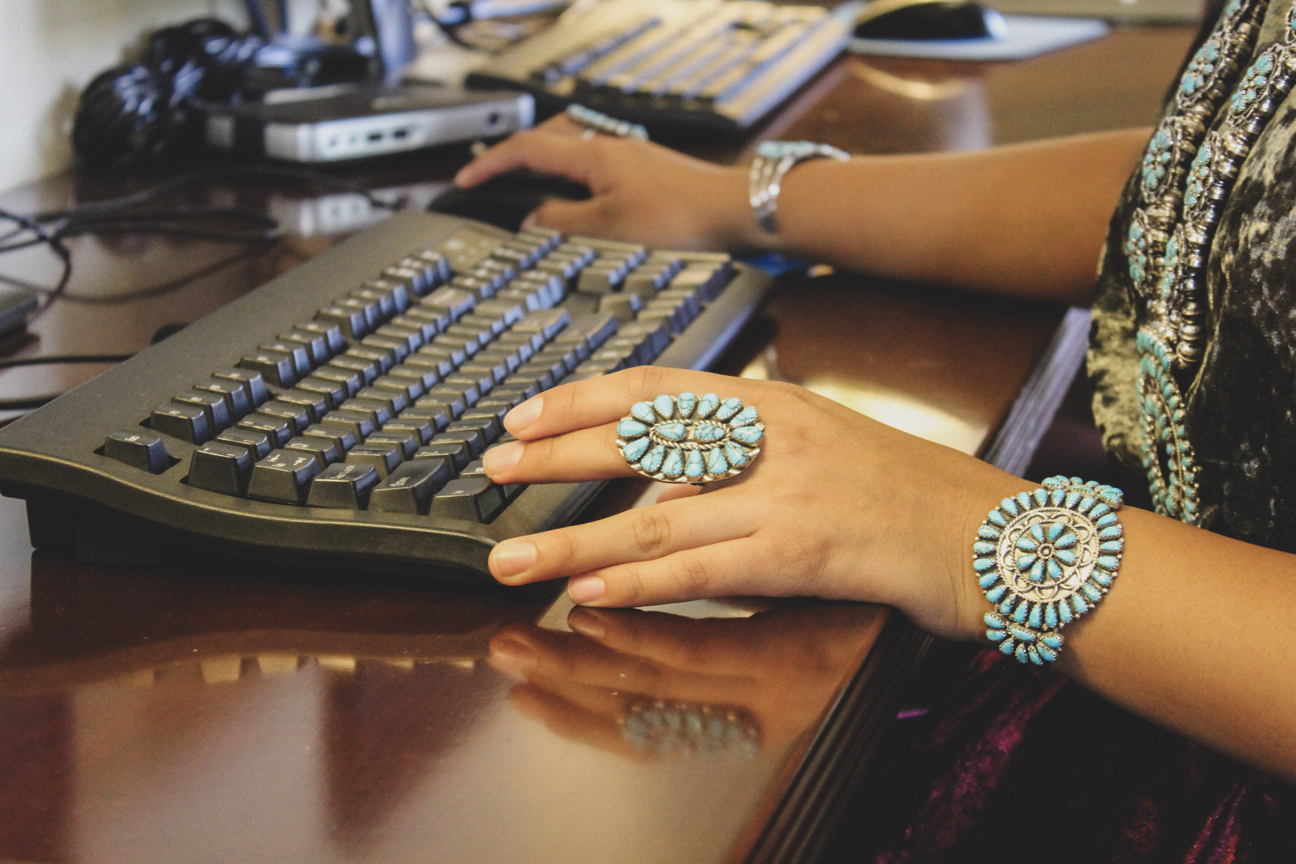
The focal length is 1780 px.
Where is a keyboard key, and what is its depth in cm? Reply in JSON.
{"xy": [412, 486], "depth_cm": 54.4}
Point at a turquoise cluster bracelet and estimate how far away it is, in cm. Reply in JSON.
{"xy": [1046, 562], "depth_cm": 56.5}
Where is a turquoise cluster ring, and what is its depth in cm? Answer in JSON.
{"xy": [690, 438], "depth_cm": 56.2}
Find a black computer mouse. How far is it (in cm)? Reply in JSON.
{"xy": [507, 197], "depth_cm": 86.5}
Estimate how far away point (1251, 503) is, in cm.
60.5
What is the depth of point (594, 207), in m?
0.84
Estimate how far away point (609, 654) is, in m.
0.53
